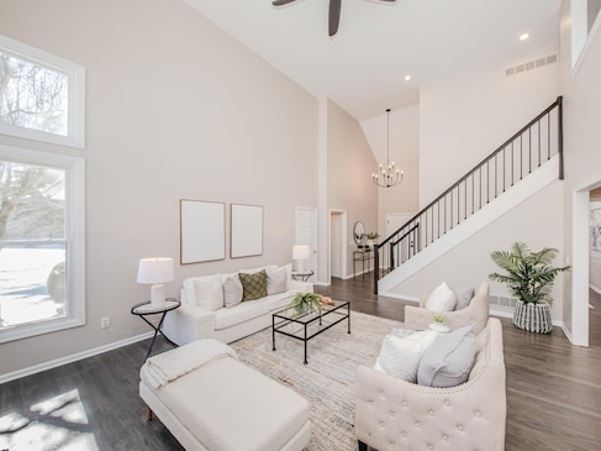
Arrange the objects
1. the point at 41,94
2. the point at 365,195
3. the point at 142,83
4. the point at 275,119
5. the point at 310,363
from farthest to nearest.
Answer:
the point at 365,195 > the point at 275,119 > the point at 142,83 > the point at 41,94 > the point at 310,363

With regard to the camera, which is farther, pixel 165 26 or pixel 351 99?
pixel 351 99

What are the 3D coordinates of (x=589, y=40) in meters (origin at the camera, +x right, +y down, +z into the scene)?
(3.10, -1.98, 2.27)

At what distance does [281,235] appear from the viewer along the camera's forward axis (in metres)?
5.79

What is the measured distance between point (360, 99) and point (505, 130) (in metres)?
3.49

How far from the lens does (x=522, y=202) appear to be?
11.5 feet

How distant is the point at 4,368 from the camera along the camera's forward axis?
2.94 metres

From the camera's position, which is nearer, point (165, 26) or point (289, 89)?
point (165, 26)

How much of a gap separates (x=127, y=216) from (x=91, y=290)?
0.96 metres

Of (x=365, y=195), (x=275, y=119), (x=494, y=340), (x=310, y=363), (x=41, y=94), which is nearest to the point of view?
(x=494, y=340)

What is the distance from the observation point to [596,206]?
4494 mm

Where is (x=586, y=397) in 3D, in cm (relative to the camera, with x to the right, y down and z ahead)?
(251, 150, 176)

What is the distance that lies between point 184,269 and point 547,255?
555 centimetres

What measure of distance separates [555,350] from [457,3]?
5058mm

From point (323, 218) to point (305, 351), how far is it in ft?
13.8

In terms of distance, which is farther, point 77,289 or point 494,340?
point 77,289

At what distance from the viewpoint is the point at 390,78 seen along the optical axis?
556 centimetres

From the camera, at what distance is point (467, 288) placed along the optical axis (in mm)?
2723

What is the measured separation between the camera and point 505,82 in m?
4.66

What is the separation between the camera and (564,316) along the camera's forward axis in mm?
2977

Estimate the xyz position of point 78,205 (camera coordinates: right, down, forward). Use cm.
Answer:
(-243, -21, 332)

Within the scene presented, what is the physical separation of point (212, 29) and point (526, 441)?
6441mm

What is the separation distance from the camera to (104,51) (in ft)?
11.7
